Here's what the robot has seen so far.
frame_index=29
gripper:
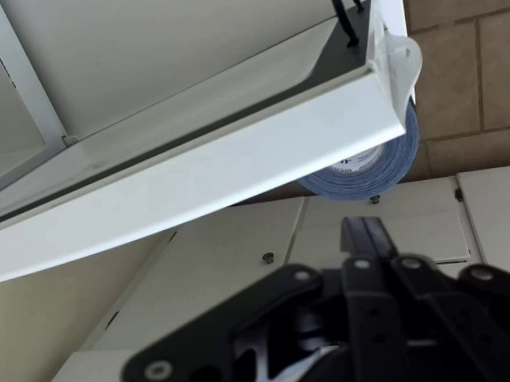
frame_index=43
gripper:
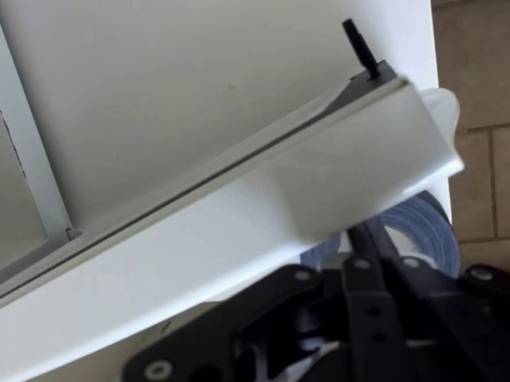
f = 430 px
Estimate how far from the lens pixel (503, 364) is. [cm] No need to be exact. 8 cm from the camera.
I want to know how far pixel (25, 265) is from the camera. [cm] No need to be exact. 45 cm from the camera.
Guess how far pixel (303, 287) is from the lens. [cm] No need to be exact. Maybe 11 cm.
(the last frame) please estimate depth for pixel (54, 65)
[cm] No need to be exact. Somewhere near 51 cm.
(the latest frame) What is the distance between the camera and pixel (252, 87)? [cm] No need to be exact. About 46 cm.
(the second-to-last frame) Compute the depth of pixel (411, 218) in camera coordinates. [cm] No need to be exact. About 111 cm from the camera.
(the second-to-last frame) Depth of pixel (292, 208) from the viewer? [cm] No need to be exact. Estimated at 130 cm.
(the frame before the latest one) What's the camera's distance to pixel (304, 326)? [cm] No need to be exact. About 12 cm from the camera.
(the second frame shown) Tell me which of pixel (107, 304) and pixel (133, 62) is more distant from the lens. It would be pixel (133, 62).
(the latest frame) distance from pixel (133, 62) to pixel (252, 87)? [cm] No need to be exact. Roughly 14 cm in a straight line.
